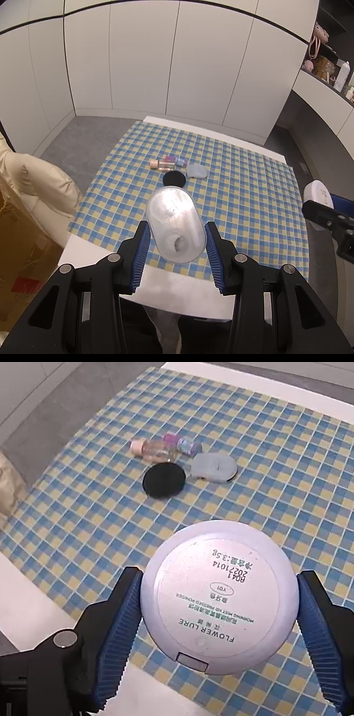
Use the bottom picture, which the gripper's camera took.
**the round white compact at (218, 600), width
[A] 57 millimeters
[B] 300 millimeters
[C] 172 millimeters
[D] 99 millimeters**
[A]

**How far is the round white compact at (218, 600) from me, looking through this camera?
[A] 52 millimeters
[B] 107 millimeters
[C] 74 millimeters**
[B]

